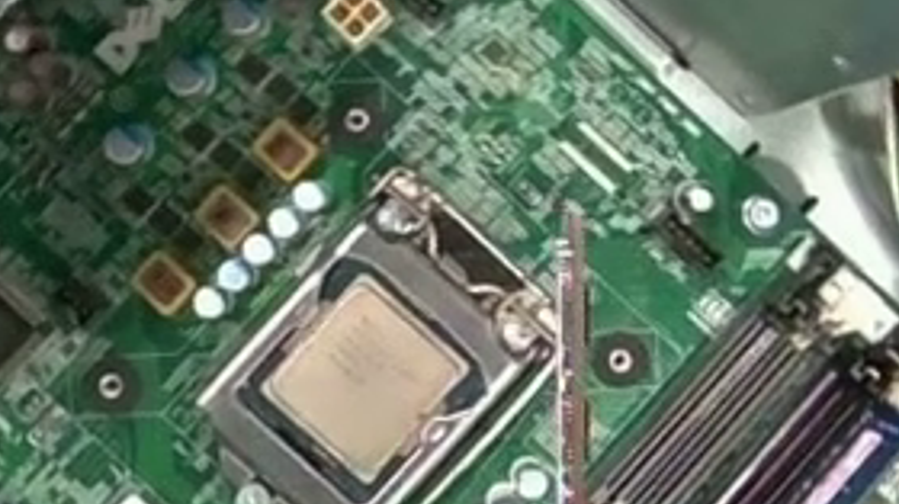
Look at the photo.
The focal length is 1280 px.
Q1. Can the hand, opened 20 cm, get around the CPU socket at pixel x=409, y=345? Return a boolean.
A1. true

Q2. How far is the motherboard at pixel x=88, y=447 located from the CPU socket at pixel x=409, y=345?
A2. around 7.0 cm

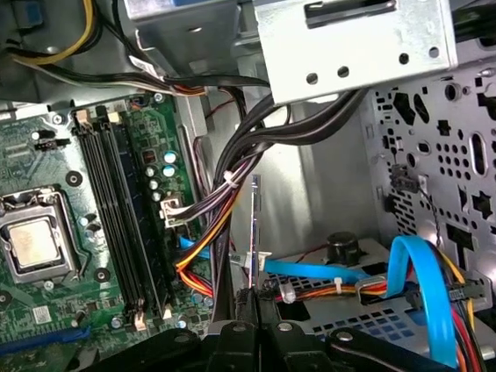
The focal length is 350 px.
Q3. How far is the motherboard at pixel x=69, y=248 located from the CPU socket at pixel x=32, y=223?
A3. around 3.3 cm

